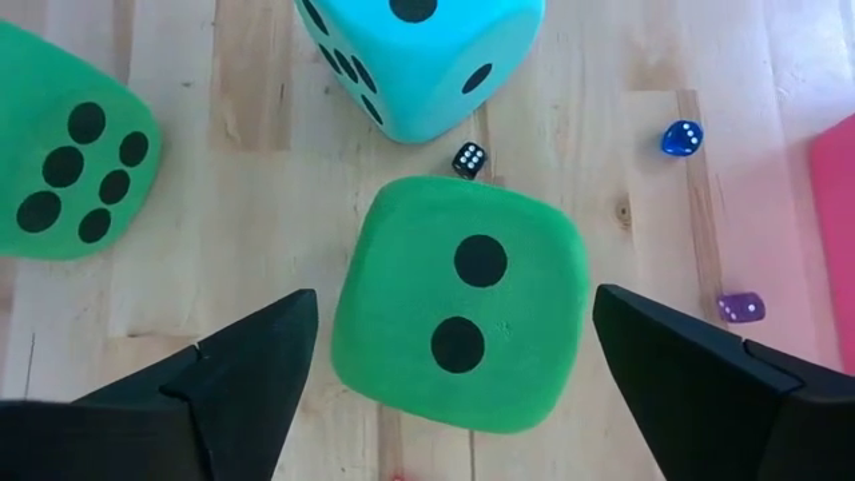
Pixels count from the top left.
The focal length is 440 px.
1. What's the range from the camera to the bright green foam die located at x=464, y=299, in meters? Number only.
0.137
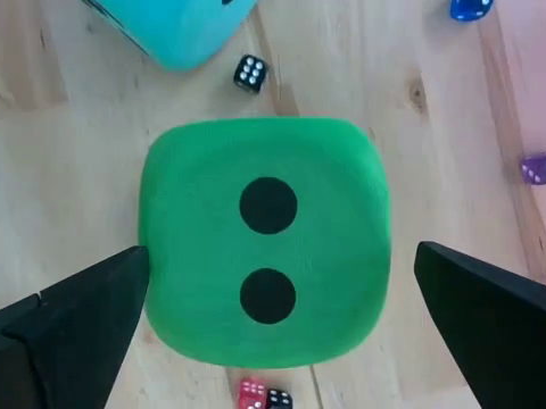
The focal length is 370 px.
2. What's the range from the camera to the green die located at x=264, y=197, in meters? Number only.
0.109
